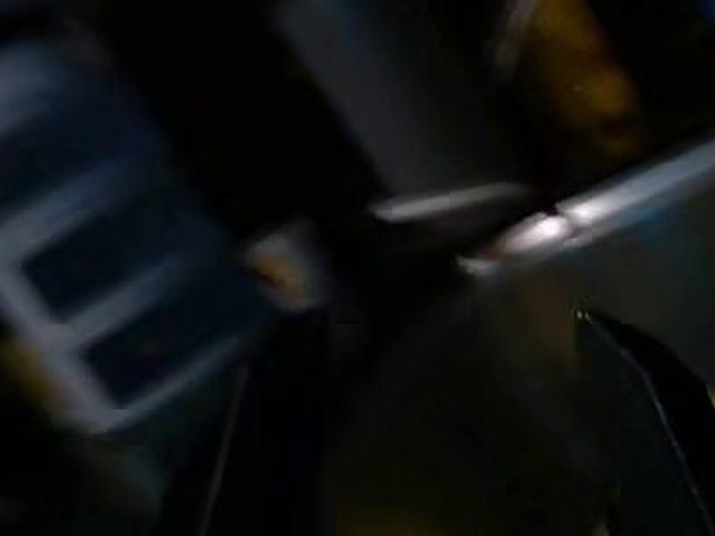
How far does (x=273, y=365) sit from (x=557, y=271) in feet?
1.499

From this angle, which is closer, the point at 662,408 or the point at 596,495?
the point at 662,408

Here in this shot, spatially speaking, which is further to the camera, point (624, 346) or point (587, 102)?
point (587, 102)

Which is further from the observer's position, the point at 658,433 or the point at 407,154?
the point at 407,154

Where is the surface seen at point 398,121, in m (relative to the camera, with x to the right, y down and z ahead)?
(0.032, -0.113, 0.554)

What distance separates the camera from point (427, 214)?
1.839 feet

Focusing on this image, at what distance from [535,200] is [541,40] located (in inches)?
4.91

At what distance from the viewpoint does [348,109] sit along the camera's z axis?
1.879ft

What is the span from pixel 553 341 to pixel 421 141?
18.0cm

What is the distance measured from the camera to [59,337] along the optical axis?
685 millimetres

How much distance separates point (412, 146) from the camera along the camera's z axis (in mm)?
558

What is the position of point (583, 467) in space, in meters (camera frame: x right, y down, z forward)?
(0.163, 0.143, 0.521)

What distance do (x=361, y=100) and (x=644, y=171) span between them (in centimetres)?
22.0

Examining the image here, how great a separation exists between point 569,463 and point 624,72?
0.979ft

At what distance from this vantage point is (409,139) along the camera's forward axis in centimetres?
55.7

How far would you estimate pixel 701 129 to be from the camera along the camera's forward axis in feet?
1.592

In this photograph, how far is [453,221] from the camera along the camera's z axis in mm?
562

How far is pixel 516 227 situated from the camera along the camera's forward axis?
0.558 meters

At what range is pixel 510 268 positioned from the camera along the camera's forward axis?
21.35 inches

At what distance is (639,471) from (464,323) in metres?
0.451

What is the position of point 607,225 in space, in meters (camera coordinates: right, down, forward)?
(0.177, -0.031, 0.505)
